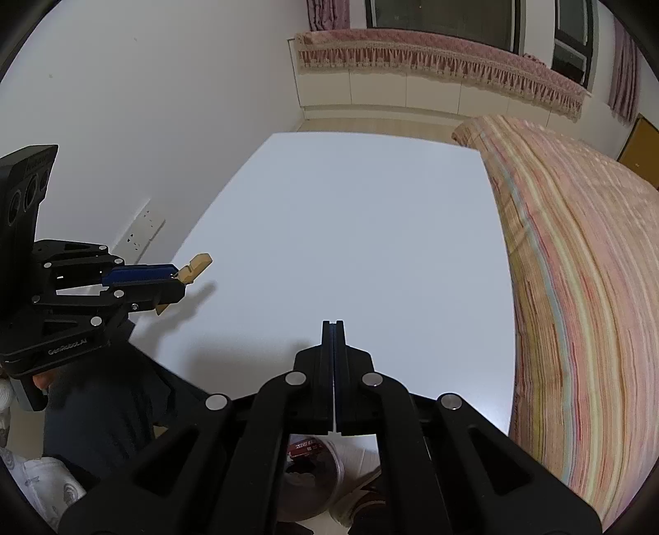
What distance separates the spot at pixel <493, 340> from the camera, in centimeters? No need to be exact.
roughly 16 cm

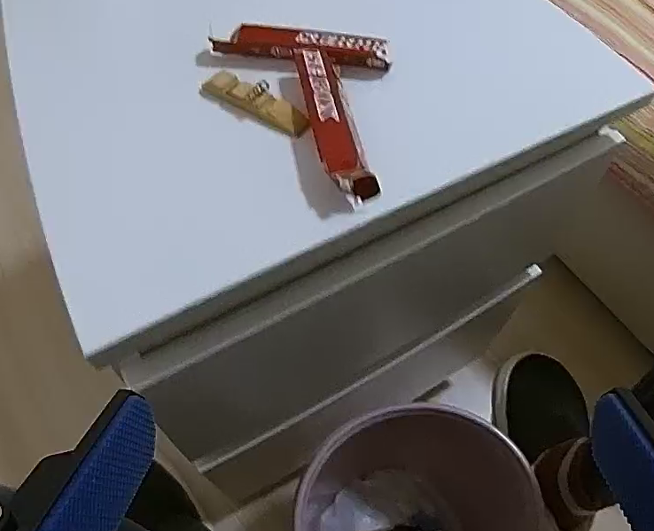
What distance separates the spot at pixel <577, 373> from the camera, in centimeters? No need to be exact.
roughly 67 cm

